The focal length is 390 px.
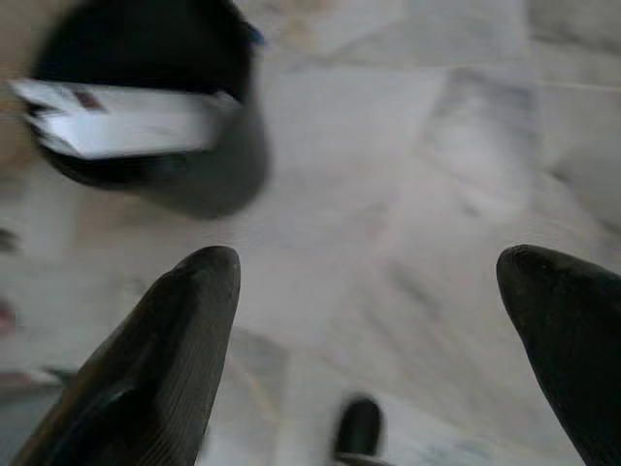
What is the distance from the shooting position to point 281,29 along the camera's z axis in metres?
0.817

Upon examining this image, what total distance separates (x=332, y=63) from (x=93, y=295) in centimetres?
67.7

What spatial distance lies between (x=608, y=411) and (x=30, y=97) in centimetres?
61.7

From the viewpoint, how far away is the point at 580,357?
0.070 metres

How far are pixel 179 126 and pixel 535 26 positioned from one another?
76.4 centimetres

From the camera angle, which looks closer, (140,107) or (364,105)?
(140,107)

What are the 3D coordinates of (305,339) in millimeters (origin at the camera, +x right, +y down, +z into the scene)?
(1, 189, 664)

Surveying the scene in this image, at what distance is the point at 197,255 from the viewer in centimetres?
8.4

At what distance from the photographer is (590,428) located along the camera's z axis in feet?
0.227

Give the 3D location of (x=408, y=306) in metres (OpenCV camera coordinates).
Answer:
(0.174, 0.132, 0.653)

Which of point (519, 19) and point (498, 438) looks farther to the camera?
point (519, 19)

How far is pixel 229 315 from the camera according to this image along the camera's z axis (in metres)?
0.093

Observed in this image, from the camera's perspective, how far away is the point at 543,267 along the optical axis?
80 millimetres

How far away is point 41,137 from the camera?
0.491 meters

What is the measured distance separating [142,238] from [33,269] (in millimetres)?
244

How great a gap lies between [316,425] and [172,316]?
2.139ft

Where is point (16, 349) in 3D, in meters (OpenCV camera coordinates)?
(-0.584, 0.248, 0.803)

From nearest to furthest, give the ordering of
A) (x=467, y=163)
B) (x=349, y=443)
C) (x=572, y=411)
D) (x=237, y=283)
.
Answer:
(x=572, y=411), (x=237, y=283), (x=349, y=443), (x=467, y=163)

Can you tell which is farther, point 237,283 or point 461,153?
point 461,153

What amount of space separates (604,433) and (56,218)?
3.120 ft

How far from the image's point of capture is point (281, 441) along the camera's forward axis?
63.8 centimetres

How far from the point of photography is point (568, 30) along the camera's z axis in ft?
2.716

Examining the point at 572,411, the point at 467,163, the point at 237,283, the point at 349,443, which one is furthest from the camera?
the point at 467,163
